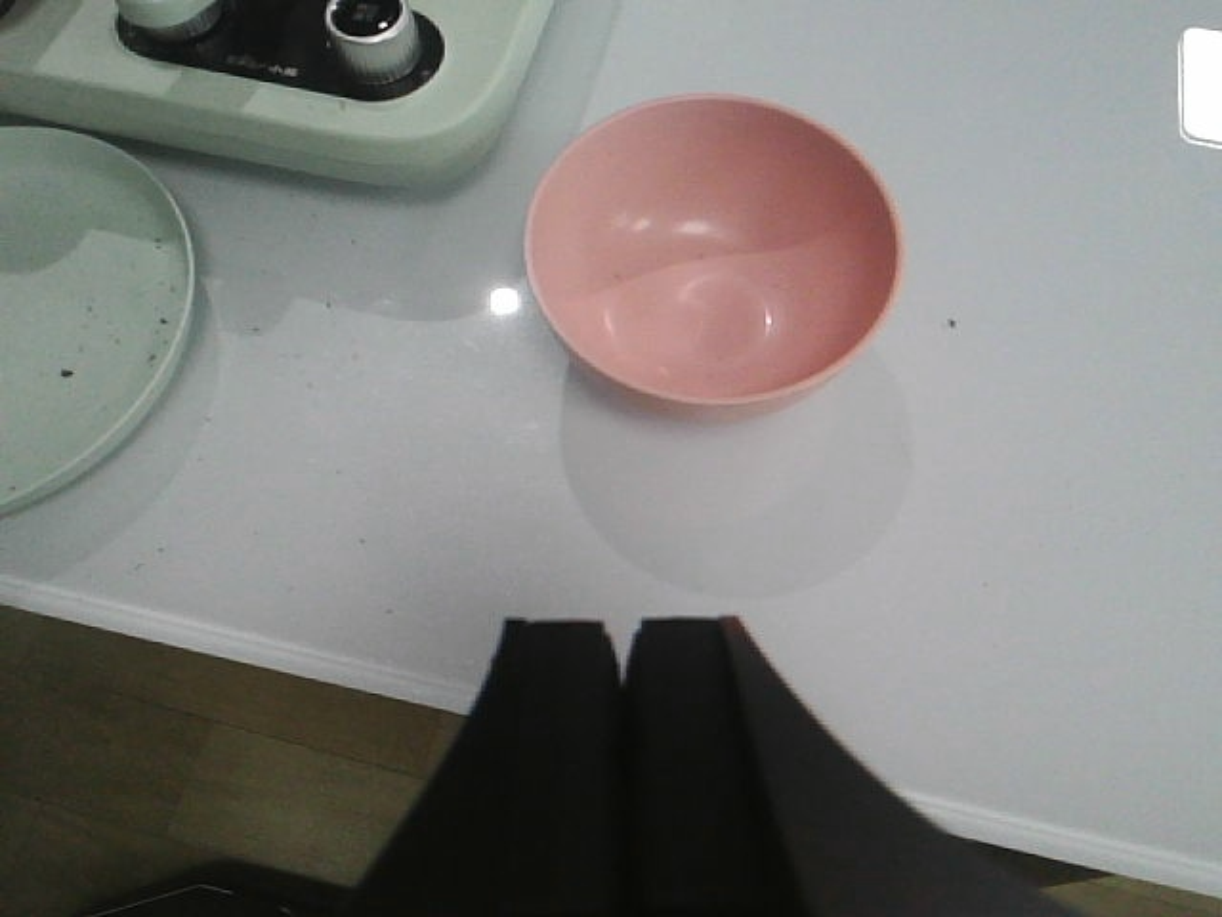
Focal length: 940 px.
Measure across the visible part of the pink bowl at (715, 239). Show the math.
True span ≈ 13.4 cm
Edge pixels: (526, 250), (898, 250)
Span in pixels = 898 - 526 = 372 px
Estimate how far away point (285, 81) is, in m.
0.368
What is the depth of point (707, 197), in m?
0.381
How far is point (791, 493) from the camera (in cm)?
35.9
